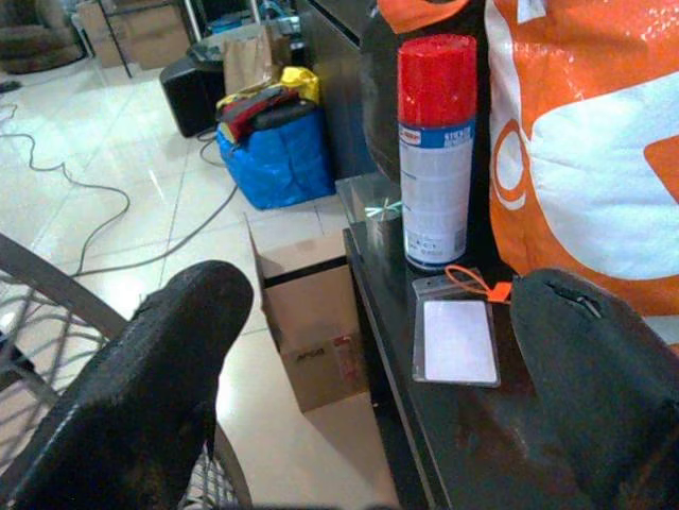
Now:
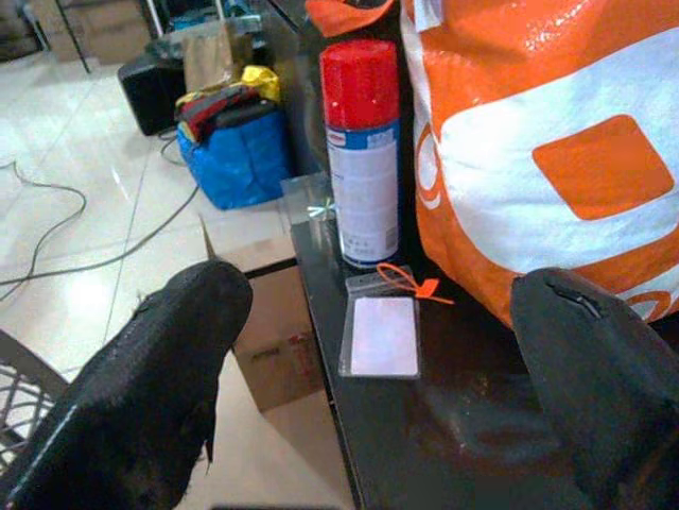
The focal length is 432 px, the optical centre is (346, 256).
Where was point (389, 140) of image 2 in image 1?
[466, 139]
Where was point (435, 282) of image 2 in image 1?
[508, 285]
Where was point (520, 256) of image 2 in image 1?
[617, 260]
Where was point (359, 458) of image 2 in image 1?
[440, 468]
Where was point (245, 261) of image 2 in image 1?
[290, 261]
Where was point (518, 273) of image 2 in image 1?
[613, 278]
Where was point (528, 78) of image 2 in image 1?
[646, 69]
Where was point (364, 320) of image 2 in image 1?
[435, 323]
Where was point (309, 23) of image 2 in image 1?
[376, 20]
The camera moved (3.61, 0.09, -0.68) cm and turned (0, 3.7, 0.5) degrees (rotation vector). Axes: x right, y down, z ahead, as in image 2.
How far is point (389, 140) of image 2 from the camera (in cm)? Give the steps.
In image 1: (466, 139)
Lens distortion: small
Corrected for the turn = (466, 139) rotated by (0, -3.7, -0.5) degrees = (435, 140)
Parallax in x = 435 - 389 = 46 px
Pixels from centre = 435 - 346 = 89 px
Depth = (focal length * move right - pixels from centre * move ahead) / parallax = (432 * 3.61 - 89 * (-0.68)) / 46 = (1559.52 - (-60.52)) / 46 = 1620.04 / 46 = 35.2 cm
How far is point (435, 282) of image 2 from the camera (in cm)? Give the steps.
In image 1: (508, 285)
Lens distortion: small
Corrected for the turn = (508, 285) rotated by (0, -3.7, -0.5) degrees = (477, 283)
Parallax in x = 477 - 435 = 42 px
Pixels from centre = 477 - 346 = 131 px
Depth = (focal length * move right - pixels from centre * move ahead) / parallax = (432 * 3.61 - 131 * (-0.68)) / 42 = (1559.52 - (-89.08)) / 42 = 1648.6 / 42 = 39.3 cm
